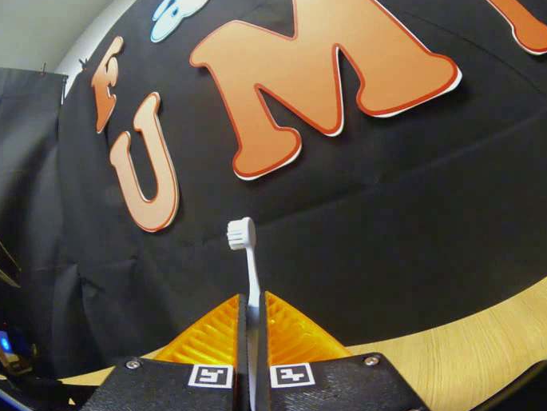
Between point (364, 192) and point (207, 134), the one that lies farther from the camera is point (207, 134).
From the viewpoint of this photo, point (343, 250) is 34.5 centimeters away.
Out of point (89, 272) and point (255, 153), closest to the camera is point (255, 153).
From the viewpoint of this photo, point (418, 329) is 31.3 centimeters away.
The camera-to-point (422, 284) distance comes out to 30.0 centimeters.
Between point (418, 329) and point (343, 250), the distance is 20.3 centimeters.
